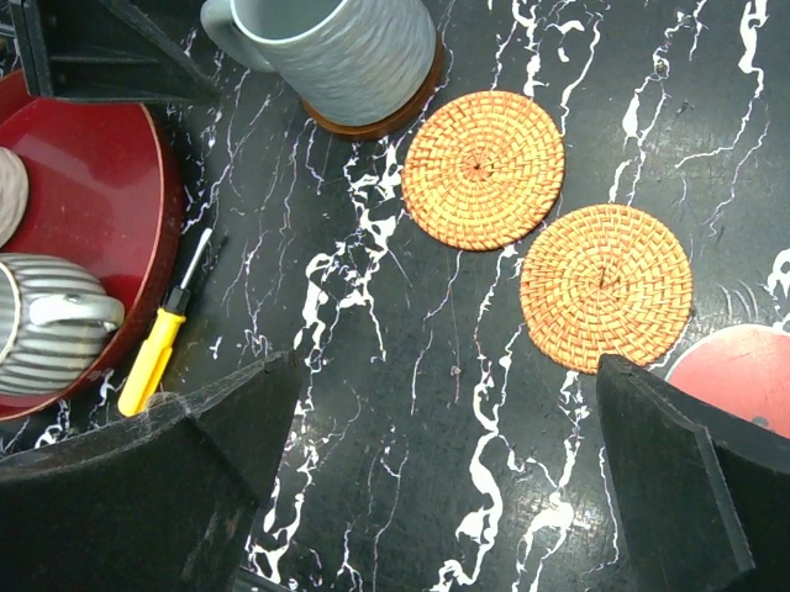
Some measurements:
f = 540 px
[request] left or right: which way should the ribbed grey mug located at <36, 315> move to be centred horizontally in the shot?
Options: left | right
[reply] right
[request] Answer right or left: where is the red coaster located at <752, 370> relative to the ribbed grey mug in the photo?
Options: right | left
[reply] right
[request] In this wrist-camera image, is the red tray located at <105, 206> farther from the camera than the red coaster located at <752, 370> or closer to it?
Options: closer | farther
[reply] farther
